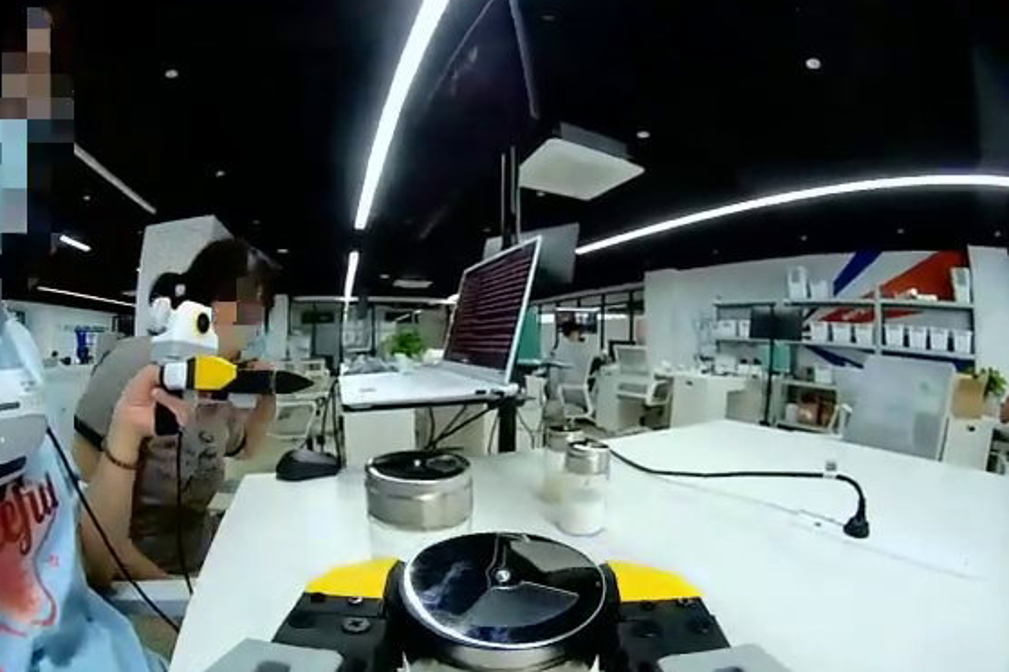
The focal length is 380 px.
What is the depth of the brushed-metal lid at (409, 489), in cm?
18.1
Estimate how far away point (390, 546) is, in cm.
16.5
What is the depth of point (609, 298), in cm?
545.7
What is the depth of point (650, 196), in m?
3.580
